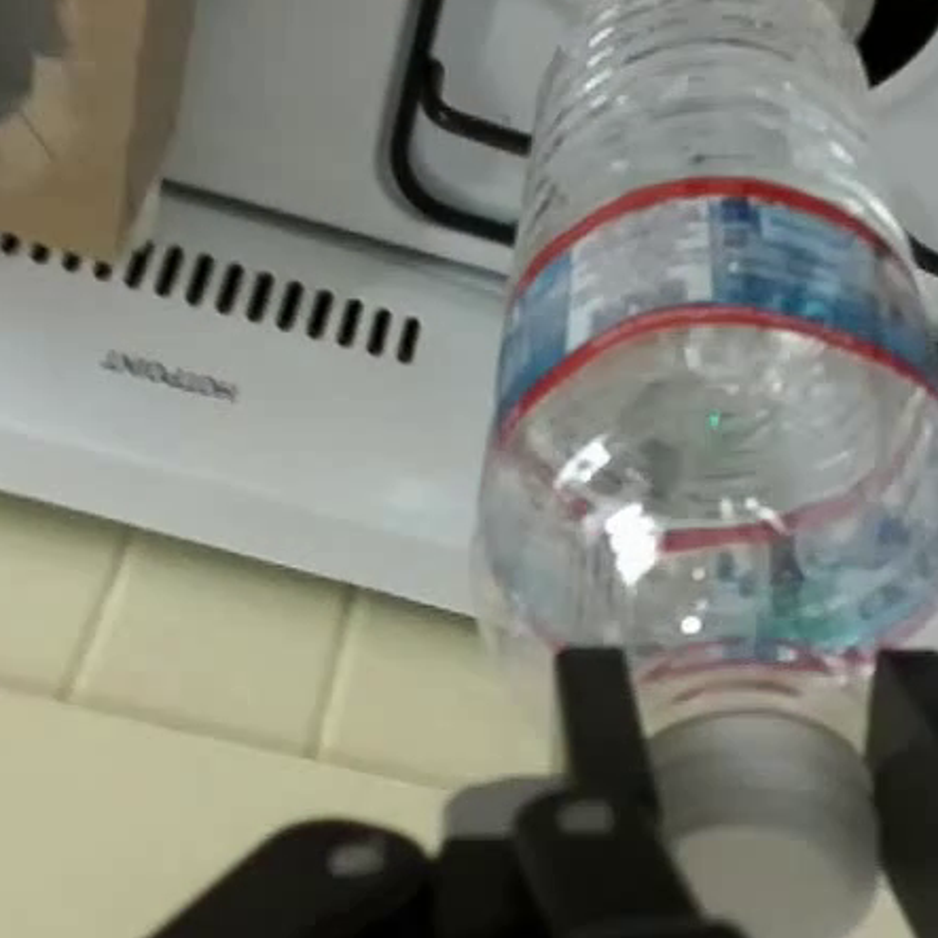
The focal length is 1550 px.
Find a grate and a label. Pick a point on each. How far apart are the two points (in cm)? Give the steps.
Grate: at (257, 297), depth: about 55.1 cm
Label: at (699, 250), depth: about 19.9 cm
Offset in the image plane: about 12.0 cm
Depth offset = 55.1 - 19.9 = 35.2 cm
Total distance = sqrt(offset in the image plane^2 + depth offset^2) = sqrt(12.0^2 + 35.2^2) = 37.2 cm
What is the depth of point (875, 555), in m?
0.18
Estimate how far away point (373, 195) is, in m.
0.55
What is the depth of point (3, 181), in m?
0.43
